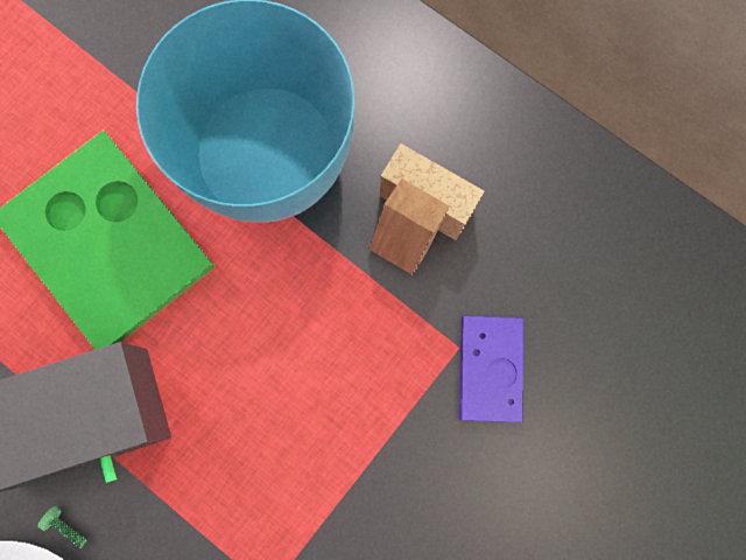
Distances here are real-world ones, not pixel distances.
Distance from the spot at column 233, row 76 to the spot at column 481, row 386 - 33.2 cm
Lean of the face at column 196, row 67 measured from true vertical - 9 degrees
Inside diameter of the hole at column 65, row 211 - 3.4 cm
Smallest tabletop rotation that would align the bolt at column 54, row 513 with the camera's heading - 57 degrees
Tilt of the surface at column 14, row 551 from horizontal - 29 degrees
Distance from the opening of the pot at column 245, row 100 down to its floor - 11.4 cm
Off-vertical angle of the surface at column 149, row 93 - 2 degrees
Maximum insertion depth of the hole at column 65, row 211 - 1.0 cm
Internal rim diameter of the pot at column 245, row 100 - 15.3 cm
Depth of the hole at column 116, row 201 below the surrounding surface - 1.2 cm
